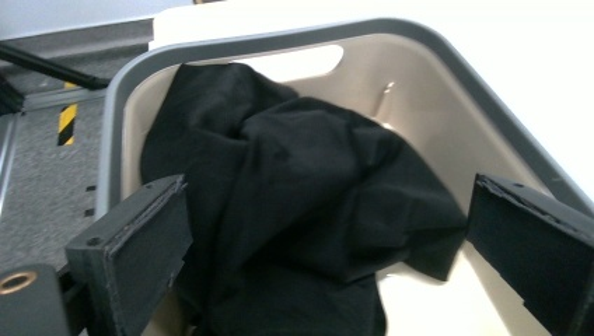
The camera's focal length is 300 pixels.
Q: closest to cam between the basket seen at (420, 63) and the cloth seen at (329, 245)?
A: the cloth
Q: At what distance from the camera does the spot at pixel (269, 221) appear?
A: approx. 13.7 centimeters
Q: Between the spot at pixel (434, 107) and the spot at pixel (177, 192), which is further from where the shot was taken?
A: the spot at pixel (434, 107)
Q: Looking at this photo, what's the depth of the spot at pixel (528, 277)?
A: approx. 7.3 centimeters
